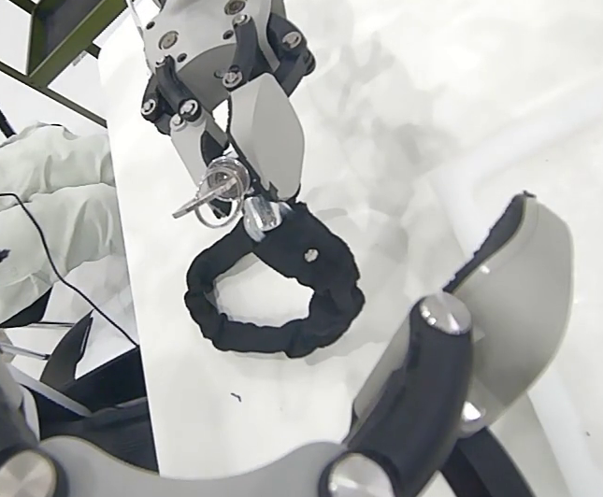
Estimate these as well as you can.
The point at 573,445 is how far from the camera? Give it in mm. A rough figure will do. -> 232 mm
ok so the point at 30,183 and the key at pixel 210,191, which one is further away from the camera in this shot -> the point at 30,183
How far is the point at 527,175 from me, looking through this camera? Give it in mm. A rough figure will do. -> 262 mm
So how far away from us is the point at 337,91 in this picture? Give it in mm. A rough figure will do. -> 381 mm
